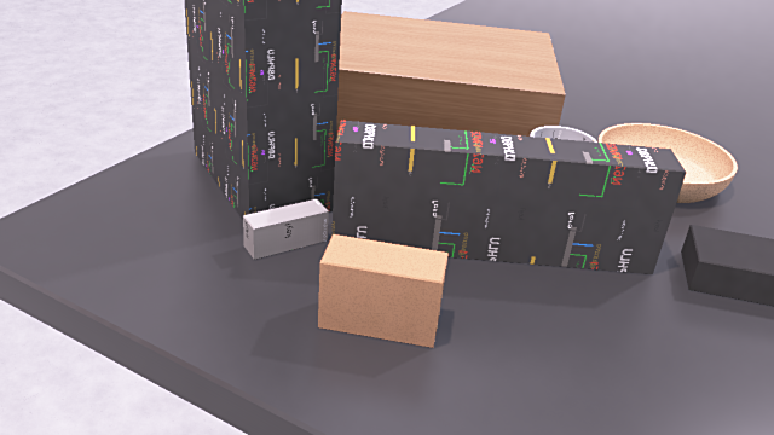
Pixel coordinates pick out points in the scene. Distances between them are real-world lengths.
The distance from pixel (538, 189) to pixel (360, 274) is 14 cm.
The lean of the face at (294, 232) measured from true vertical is 0°.
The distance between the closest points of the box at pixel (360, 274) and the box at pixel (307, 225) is 6 cm.
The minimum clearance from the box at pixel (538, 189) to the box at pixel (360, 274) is 5 cm.
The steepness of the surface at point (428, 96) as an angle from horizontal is 90°.
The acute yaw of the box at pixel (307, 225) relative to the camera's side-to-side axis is 31°.
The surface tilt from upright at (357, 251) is 90°.
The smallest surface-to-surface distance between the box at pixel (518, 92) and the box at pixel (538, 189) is 11 cm.
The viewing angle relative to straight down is 59°.
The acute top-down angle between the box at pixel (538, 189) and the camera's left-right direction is 2°.
